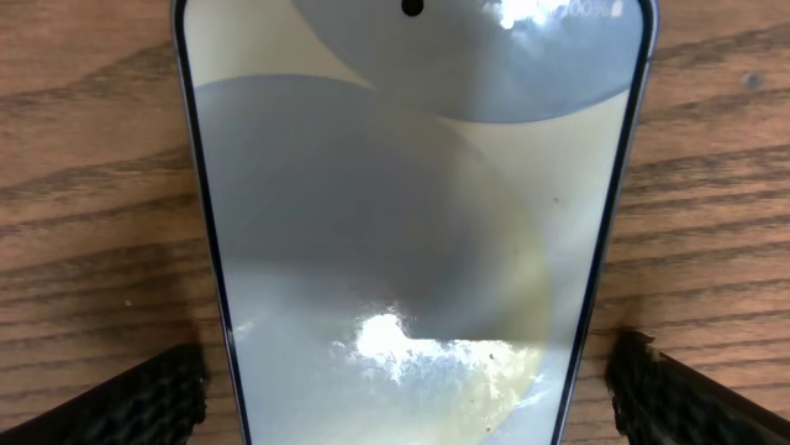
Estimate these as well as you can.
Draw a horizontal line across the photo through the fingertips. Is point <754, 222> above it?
Yes.
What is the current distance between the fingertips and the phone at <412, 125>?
About 5.7 cm.
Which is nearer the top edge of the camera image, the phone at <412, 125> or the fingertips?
The phone at <412, 125>.
